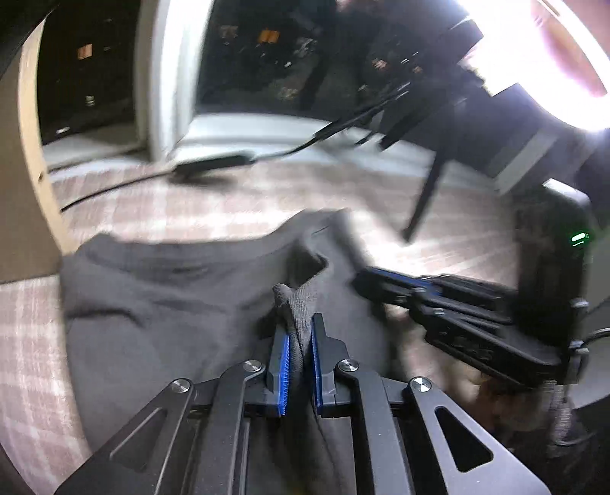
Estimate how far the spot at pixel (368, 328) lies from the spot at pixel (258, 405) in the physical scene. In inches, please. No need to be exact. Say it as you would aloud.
Five inches.
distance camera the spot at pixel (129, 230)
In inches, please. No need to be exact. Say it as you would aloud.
Five inches.
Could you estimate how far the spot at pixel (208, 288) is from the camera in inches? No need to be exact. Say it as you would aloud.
Five inches.
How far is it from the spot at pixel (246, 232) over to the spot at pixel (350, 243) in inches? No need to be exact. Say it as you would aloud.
Three inches.
